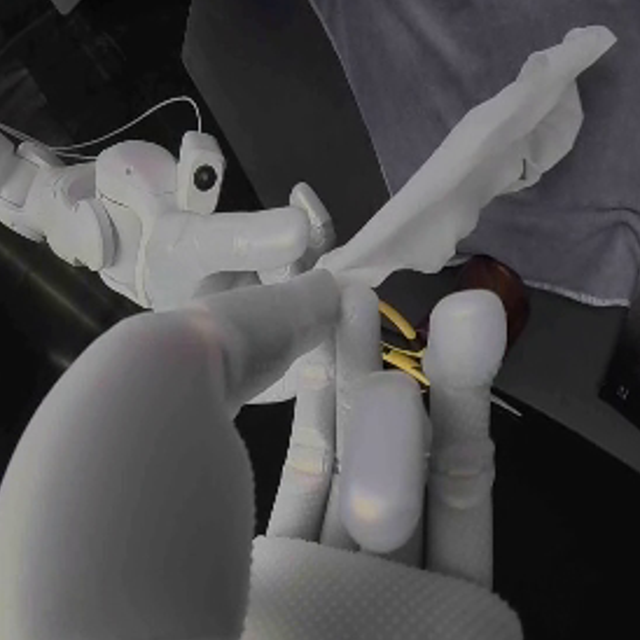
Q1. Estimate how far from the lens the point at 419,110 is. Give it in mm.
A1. 291 mm

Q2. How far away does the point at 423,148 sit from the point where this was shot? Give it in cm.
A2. 31.2 cm

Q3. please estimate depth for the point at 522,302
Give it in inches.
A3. 11.4 in

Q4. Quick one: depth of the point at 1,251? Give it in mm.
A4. 651 mm

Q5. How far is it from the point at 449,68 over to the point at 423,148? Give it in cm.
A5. 7.9 cm

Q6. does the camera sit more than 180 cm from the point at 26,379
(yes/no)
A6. No

